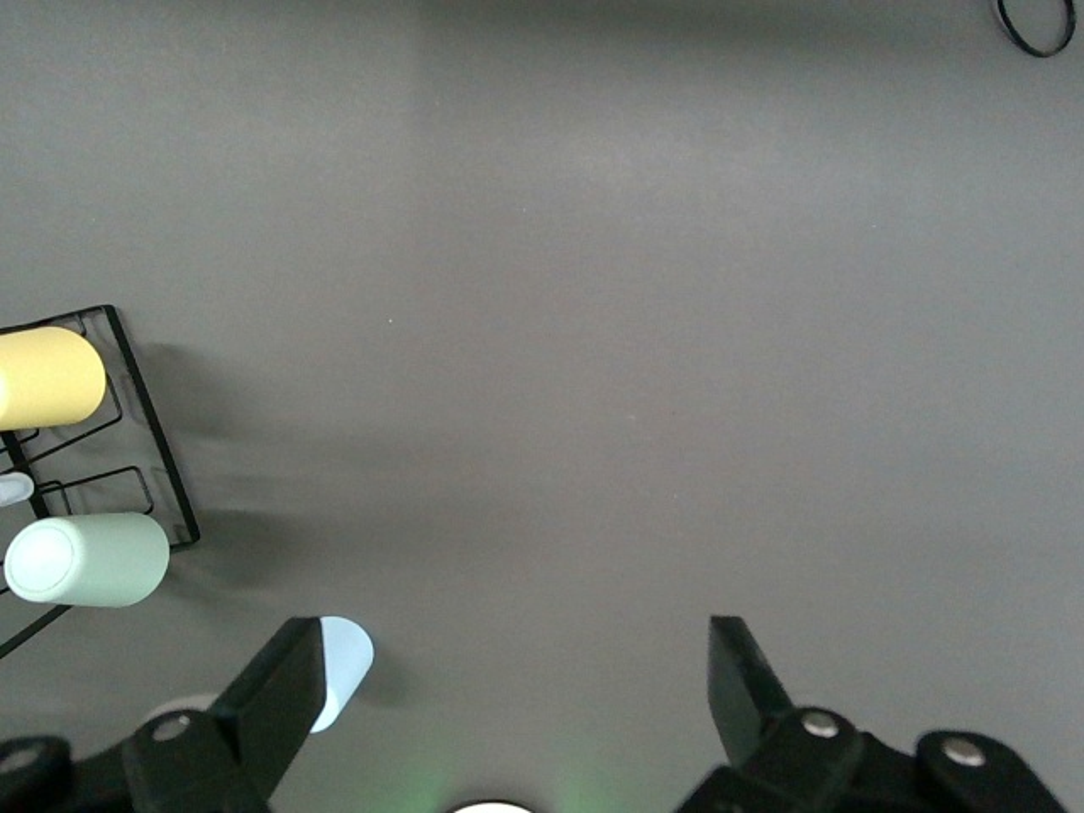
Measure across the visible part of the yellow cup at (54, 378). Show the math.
Actual size ≈ 7.3 cm
Endpoints: (54, 327), (54, 425)
Size in pixels = 425 - 327 = 98 px
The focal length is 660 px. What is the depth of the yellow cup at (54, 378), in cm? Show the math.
Depth = focal length × actual size / size in pixels = 660 × 7.3 / 98 = 49.2 cm
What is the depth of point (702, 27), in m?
0.515
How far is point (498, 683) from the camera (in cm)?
65.4
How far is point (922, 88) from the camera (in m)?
0.528
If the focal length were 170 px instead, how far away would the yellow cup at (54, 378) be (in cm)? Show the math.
Depth = focal length × actual size / size in pixels = 170 × 7.3 / 98 = 12.7 cm
